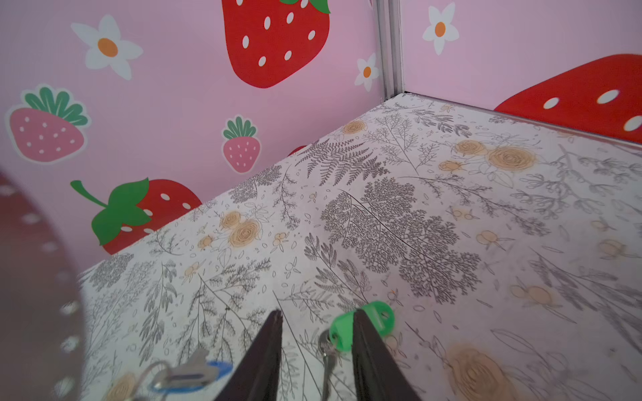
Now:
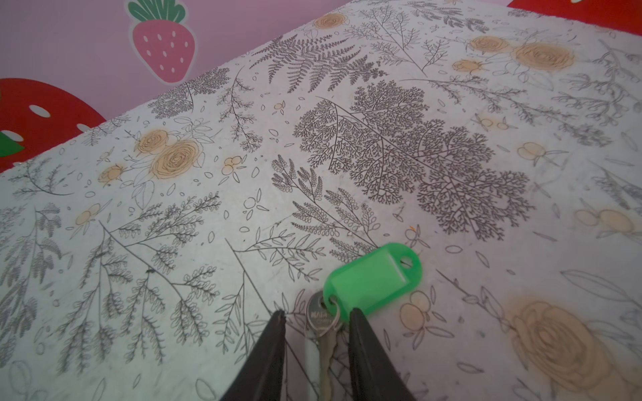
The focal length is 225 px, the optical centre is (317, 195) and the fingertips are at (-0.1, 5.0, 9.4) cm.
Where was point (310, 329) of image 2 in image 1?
[320, 355]
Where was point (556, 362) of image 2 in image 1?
[476, 391]
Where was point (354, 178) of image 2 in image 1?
[358, 253]
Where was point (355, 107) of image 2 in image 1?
[364, 198]
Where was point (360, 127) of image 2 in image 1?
[366, 214]
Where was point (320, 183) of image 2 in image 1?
[335, 255]
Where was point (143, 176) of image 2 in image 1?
[225, 244]
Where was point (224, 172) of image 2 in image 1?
[274, 244]
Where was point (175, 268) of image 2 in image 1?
[242, 308]
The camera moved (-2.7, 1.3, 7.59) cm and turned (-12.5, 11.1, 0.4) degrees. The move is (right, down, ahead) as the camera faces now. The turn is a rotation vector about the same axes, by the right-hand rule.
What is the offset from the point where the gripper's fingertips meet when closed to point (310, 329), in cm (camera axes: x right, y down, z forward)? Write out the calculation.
Match in image 1: (320, 355)
Lens distortion: small, but non-square pixels can throw off triangulation
Estimated depth ≈ 10.1 cm
Right of the camera ≈ -0.3 cm
Down from the camera ≈ 5.7 cm
From the fingertips = (right, down, depth) − fingertips = (-0.3, 5.7, 10.1) − (-0.1, 5.0, 9.4) = (-0.2, 0.7, 0.7) cm
Is that point where the fingertips would close? yes
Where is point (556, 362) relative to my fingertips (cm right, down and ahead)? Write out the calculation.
Match in image 1: (476, 391)
Lens distortion: small
With the camera's turn undone = (476, 391) rotated by (12.5, -11.1, -0.4) degrees = (403, 303)
Disparity in x = 403 − 556 = -153 px
Pixels from centre = 403 − 317 = 86 px
Depth = (focal length × move right − pixels from centre × move ahead) / disparity = (225 × (-2.7) − 86 × 7.59) / (-153) = (-607.5 − 652.74) / (-153) = -1260.24 / (-153) = 8.2 cm
Right of the camera ≈ 8.8 cm
Down from the camera ≈ 5.8 cm
From the fingertips = (right, down, depth) − fingertips = (8.8, 5.8, 8.2) − (-0.1, 5.0, 9.4) = (8.9, 0.8, -1.2) cm
Is that point where the fingertips would close? no
